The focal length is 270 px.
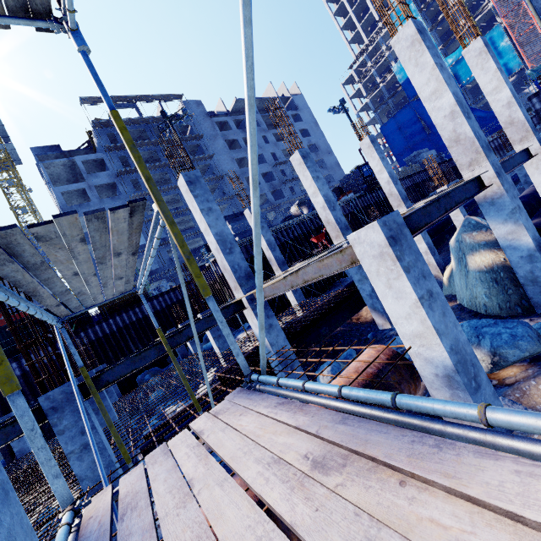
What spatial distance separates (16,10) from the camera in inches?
95.3

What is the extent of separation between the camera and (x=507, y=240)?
22.4ft

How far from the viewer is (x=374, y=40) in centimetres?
6469

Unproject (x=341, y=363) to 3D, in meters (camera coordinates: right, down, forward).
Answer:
(2.79, 3.69, 10.69)

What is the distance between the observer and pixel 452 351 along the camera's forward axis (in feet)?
12.6

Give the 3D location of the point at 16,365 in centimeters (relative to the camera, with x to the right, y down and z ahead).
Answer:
(-1692, 633, 1802)

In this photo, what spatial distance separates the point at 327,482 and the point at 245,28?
1.85m

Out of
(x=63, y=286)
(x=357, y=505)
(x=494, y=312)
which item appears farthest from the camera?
(x=494, y=312)

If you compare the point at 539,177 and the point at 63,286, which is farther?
the point at 539,177

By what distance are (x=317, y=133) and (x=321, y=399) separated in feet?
236

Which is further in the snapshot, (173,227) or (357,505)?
(173,227)

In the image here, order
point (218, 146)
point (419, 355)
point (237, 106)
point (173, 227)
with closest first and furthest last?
point (173, 227)
point (419, 355)
point (218, 146)
point (237, 106)

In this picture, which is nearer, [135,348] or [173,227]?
[173,227]

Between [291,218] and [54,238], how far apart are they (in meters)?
24.8

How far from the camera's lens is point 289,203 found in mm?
54562

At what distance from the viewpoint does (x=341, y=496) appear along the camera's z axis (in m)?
0.97

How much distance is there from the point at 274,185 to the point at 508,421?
183 feet

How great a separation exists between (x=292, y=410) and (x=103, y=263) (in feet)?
10.3

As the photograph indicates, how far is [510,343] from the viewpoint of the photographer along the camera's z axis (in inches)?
205

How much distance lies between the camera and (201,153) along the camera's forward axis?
164ft

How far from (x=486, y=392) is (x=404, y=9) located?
880cm

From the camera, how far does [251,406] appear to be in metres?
2.05

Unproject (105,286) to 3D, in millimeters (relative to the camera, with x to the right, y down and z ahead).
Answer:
(-2852, 284, 4668)
